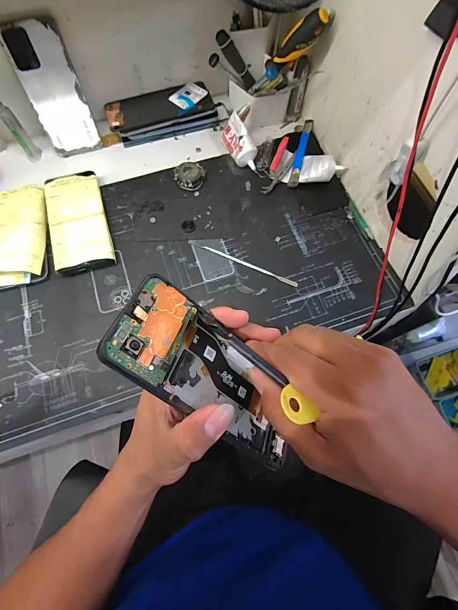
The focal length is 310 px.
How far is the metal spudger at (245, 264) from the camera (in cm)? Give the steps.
Edges: (189, 241), (298, 286)
True span parallel to the image plane ≈ 16.6 cm
Span in the image = √((298 − 189)² + (286 − 241)²) = 118 px
Depth = focal length × true span / span in the image = 310 × 16.6 / 118 = 43.6 cm
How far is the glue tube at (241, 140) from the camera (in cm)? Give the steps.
Edges: (228, 119), (254, 169)
True span parallel to the image plane ≈ 8.9 cm
Span in the image = √((254 − 228)² + (169 − 119)²) = 56 px
Depth = focal length × true span / span in the image = 310 × 8.9 / 56 = 49.3 cm
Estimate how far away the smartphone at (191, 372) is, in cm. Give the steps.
Edges: (104, 333), (287, 450)
True span parallel to the image plane ≈ 15.5 cm
Span in the image = √((287 − 104)² + (450 − 333)²) = 217 px
Depth = focal length × true span / span in the image = 310 × 15.5 / 217 = 22.1 cm
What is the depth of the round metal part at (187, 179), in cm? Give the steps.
Edges: (173, 176), (205, 176)
True span parallel to the image plane ≈ 5.0 cm
Span in the image = 205 − 173 = 32 px
Depth = focal length × true span / span in the image = 310 × 5.0 / 32 = 48.4 cm
